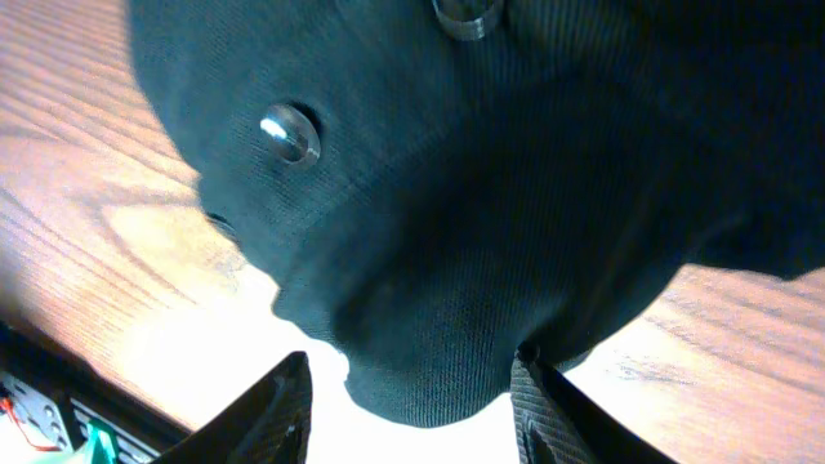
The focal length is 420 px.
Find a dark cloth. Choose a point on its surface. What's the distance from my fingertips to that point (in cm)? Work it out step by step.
Where the fingertips would meet: pixel (407, 383), depth ≈ 9.5 cm
Dark cloth: pixel (569, 155), depth ≈ 11.0 cm
Ahead = object depth − fingertip depth = 11.0 − 9.5 = 1.5 cm
Right of the fingertips ≈ 4.3 cm
Down from the fingertips ≈ -5.5 cm
Straight-line distance = √(ahead² + right² + down²) = √(1.5² + 4.3² + (-5.5)²) = 7.1 cm
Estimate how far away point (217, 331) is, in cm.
23.2
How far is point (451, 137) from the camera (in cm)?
11.8
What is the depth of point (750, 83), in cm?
9.6
